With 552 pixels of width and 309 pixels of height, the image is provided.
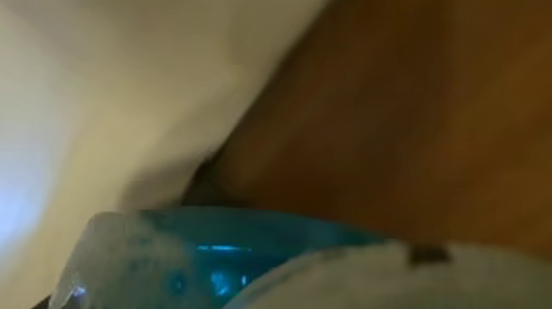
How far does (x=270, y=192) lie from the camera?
368 millimetres

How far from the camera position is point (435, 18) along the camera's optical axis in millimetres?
245

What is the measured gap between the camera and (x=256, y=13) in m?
0.287

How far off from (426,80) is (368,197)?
0.075m

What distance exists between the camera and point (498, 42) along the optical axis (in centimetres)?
22.5

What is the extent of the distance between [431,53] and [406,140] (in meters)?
0.045

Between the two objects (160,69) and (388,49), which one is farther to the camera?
(160,69)

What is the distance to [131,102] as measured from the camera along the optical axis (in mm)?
314

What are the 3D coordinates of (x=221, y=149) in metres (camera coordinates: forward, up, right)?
(0.395, 0.004, -0.035)

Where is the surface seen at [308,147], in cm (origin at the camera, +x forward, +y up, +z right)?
(33.0, 0.4, 1.9)

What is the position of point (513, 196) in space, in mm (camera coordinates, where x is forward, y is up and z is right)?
(239, -17, 98)

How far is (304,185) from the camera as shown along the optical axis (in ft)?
1.120

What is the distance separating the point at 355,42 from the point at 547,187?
4.41 inches

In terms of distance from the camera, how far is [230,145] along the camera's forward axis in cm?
38.7

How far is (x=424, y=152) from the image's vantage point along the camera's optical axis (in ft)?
0.881

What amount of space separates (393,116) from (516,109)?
64mm

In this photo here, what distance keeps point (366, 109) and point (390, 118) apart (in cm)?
1.5

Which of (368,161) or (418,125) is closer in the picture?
(418,125)

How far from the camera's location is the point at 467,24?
0.765ft

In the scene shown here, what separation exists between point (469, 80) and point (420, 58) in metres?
0.026

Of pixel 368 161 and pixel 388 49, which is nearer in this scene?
pixel 388 49
